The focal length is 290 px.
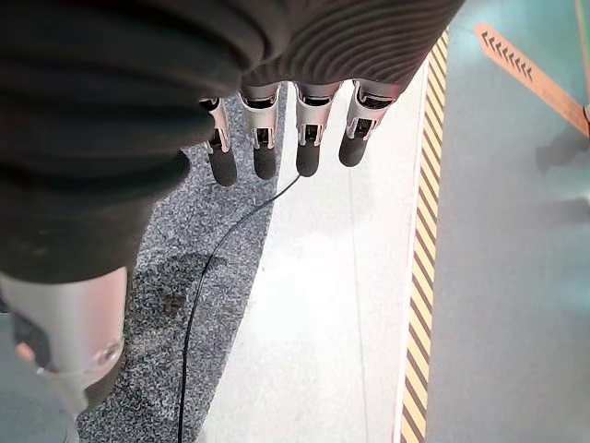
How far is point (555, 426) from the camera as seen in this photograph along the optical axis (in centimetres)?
97.5

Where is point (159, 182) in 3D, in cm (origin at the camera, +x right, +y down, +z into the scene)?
(-2.6, -1.1, 6.1)

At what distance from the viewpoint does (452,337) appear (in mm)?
846

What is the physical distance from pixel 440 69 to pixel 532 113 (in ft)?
1.98

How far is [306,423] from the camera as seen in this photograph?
60.6cm

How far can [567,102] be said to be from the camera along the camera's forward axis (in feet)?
4.95

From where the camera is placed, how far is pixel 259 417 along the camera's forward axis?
56.5cm

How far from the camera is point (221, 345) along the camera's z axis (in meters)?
0.54

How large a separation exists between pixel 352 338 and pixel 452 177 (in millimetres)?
660

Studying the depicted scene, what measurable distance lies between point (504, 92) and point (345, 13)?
5.277 ft

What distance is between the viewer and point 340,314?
69.0cm

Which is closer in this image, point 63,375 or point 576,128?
point 63,375

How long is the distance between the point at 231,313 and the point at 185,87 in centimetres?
54.0

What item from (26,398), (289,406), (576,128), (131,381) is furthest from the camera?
(576,128)

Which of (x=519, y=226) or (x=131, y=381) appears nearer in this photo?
(x=131, y=381)

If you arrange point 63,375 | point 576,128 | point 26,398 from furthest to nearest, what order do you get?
1. point 576,128
2. point 26,398
3. point 63,375

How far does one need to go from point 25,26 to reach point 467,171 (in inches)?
47.90

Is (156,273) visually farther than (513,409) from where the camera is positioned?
No

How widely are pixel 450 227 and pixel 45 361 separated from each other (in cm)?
104.7

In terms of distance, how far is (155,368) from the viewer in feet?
1.59

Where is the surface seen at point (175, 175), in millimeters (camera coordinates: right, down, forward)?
(-24, -14, 65)

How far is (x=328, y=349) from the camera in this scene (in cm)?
65.7

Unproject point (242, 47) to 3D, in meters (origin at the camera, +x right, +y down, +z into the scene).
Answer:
(-0.008, -0.040, 0.061)
